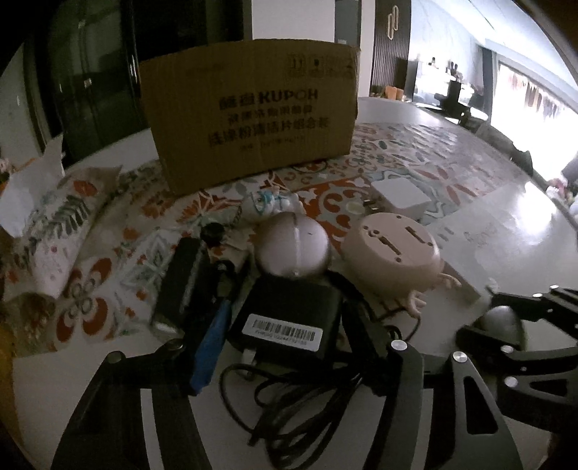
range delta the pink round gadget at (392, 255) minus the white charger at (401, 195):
-6 centimetres
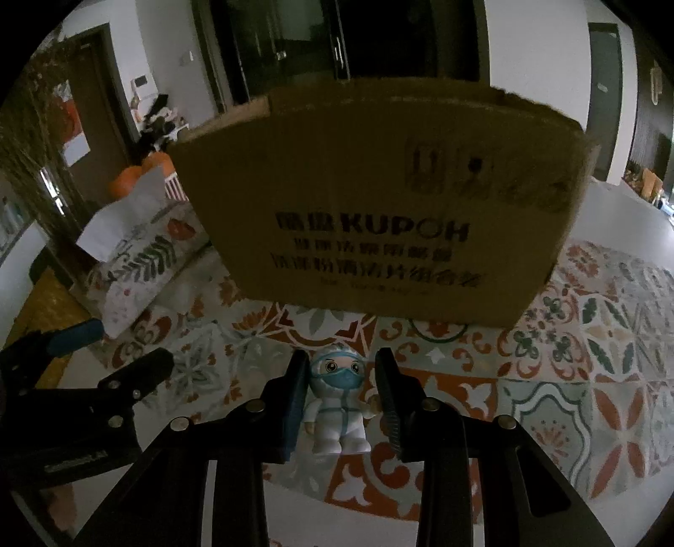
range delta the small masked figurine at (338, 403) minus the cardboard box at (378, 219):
-3 centimetres
